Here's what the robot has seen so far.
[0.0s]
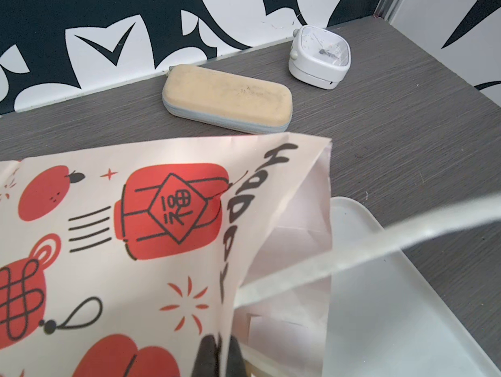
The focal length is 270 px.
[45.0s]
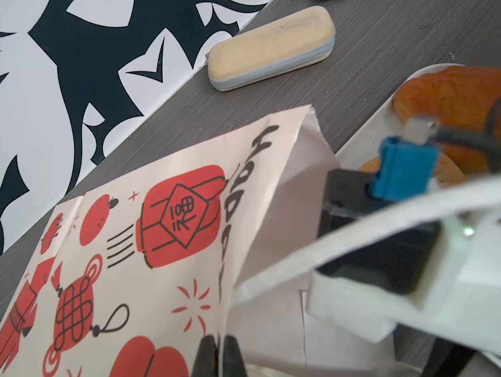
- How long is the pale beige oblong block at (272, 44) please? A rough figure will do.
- 17cm.
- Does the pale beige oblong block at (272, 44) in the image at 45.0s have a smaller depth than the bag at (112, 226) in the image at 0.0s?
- No.
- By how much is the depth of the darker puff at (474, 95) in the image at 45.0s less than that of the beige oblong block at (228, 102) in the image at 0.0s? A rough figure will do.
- 12cm.
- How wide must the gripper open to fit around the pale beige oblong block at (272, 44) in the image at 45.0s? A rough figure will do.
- 7cm.
